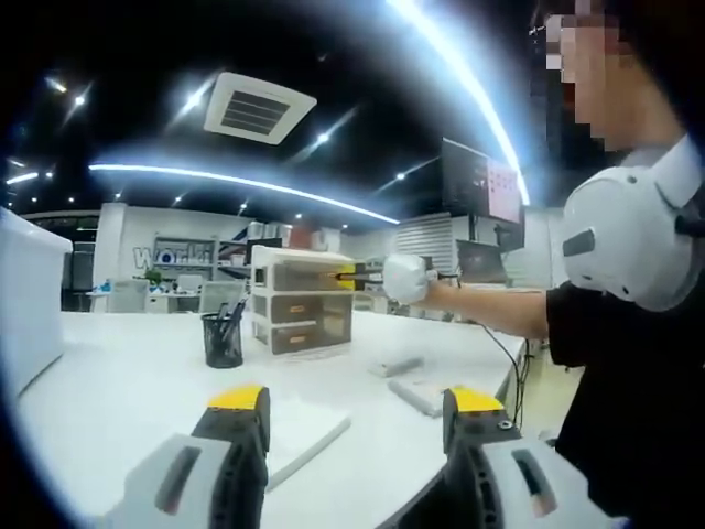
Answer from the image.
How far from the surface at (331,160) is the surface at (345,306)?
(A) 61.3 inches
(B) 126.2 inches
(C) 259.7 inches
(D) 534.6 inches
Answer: (B)
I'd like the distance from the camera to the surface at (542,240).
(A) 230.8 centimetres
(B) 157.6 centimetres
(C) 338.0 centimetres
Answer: (C)
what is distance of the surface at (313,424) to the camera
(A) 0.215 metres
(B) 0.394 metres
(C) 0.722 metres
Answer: (A)
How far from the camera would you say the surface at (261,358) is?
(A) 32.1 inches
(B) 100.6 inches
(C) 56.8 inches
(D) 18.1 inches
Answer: (D)
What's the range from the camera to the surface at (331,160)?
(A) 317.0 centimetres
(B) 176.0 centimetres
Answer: (A)
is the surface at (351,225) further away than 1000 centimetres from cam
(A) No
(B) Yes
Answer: (A)
